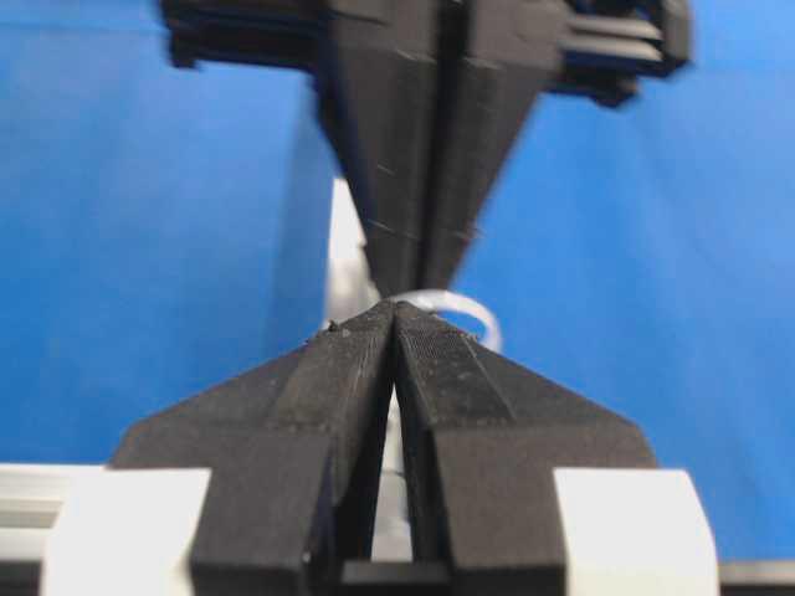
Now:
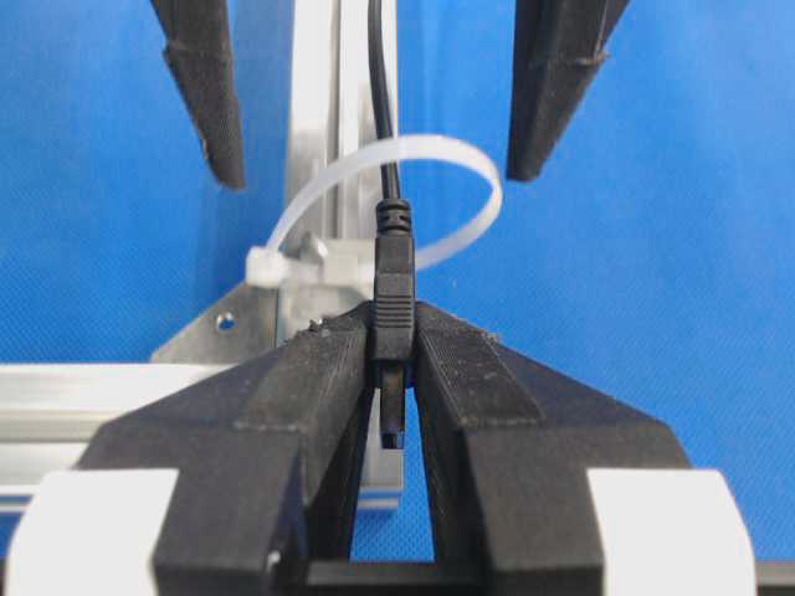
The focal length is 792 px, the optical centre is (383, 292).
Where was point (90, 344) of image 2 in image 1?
hidden
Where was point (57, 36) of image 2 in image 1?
[139, 209]
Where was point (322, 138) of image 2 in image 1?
[354, 295]
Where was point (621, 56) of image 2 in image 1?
[594, 237]
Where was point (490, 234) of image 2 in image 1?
hidden
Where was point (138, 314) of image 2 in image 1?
hidden
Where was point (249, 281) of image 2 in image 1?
hidden
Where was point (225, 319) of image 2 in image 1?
hidden
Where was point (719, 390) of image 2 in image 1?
hidden
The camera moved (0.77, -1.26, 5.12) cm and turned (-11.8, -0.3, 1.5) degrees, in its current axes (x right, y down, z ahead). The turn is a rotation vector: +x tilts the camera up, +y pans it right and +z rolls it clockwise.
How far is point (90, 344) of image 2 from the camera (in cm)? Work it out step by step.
Match in image 1: hidden, so can't triangulate
Estimated depth ≈ 21.5 cm
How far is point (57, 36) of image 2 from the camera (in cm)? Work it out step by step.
Match in image 1: (139, 209)
Lens distortion: small
Corrected for the turn = (139, 209) rotated by (11.8, 0.3, -1.5) degrees = (129, 45)
Parallax in x = 129 - 57 = 72 px
Pixels from centre = 129 - 383 = -254 px
Depth = (focal length × move right - pixels from centre × move ahead) / parallax = (792 × 0.77 - (-254) × 5.12) / 72 = (609.84 - (-1300.48)) / 72 = 1910.32 / 72 = 26.5 cm
